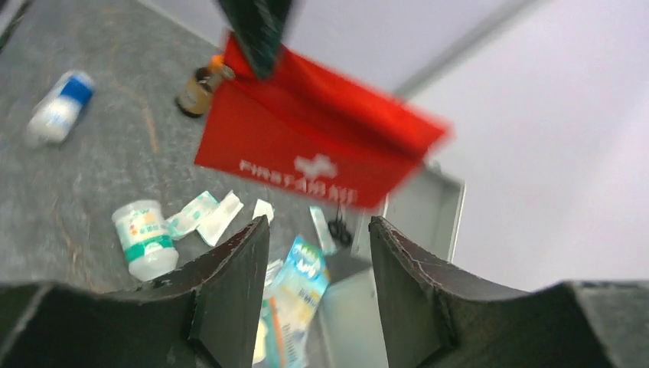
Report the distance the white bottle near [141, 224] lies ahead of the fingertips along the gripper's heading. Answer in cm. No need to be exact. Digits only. 9
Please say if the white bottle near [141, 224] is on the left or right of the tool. left
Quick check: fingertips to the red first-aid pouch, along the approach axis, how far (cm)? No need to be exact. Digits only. 12
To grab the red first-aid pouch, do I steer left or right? left
